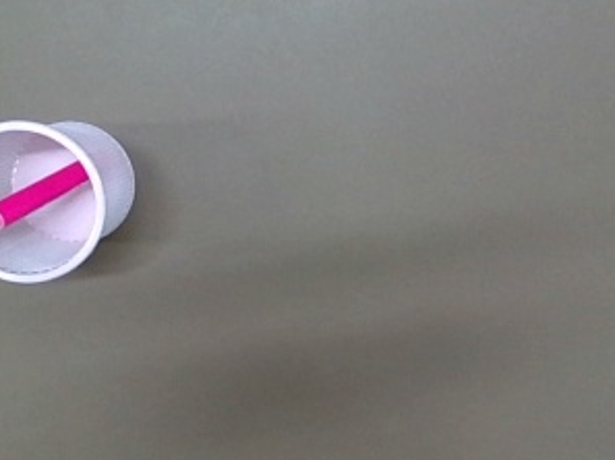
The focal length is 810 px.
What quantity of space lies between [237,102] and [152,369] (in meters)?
0.20

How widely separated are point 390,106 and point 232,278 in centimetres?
15.8

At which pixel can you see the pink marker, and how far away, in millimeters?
(23,206), 462 millimeters

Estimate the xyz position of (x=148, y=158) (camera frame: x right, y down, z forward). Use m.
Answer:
(-0.106, -0.048, 0.538)

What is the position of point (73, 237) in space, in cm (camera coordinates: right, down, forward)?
(-15.5, 0.5, 53.8)

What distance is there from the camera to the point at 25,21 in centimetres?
52.0

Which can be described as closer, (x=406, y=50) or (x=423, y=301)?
(x=406, y=50)

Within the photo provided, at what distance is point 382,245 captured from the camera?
55.0cm

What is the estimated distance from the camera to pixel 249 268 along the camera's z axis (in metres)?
0.55

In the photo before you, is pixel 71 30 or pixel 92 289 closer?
pixel 71 30

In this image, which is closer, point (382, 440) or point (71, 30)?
point (71, 30)

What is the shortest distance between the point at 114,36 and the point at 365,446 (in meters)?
0.33

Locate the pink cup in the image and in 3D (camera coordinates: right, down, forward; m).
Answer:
[110,183], at (-0.117, -0.028, 0.482)

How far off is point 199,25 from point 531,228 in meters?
0.26

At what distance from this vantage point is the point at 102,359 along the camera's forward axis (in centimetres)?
56.5

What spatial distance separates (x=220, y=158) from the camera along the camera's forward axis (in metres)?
0.54

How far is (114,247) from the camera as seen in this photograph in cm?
55.0

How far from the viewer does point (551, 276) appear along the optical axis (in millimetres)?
554

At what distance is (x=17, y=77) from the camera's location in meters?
0.53
